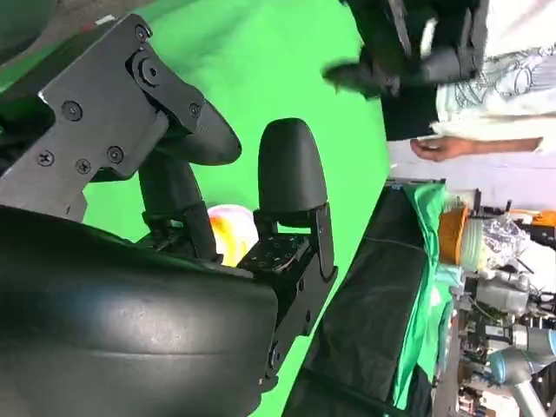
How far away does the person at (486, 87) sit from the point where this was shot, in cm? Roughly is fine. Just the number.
79
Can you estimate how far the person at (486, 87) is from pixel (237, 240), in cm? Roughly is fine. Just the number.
77
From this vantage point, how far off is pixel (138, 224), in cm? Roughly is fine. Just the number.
27
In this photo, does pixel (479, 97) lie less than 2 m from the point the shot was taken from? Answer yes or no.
Yes
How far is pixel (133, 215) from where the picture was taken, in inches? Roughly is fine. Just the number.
11
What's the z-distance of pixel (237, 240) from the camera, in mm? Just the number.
329
